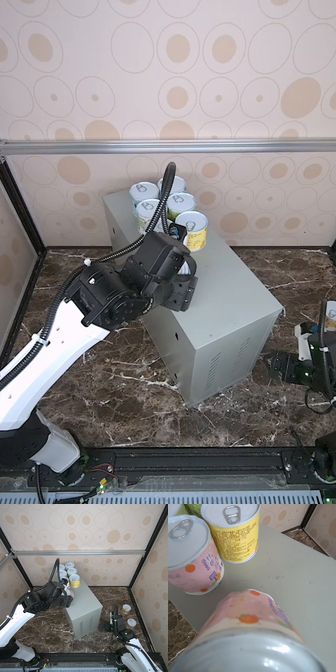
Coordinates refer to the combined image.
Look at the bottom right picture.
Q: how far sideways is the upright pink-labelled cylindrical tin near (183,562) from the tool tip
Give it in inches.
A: Roughly 2.3 inches to the left.
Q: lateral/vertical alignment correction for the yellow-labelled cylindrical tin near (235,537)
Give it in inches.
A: Needs 0.5 inches to the left and 3.5 inches up to point at the yellow-labelled cylindrical tin near (235,537).
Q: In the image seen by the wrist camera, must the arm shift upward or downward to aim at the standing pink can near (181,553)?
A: Should be up.
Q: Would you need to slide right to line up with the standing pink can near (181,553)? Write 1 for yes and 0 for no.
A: 0
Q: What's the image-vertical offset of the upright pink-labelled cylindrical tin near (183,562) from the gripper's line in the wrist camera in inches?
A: It's 2.7 inches up.
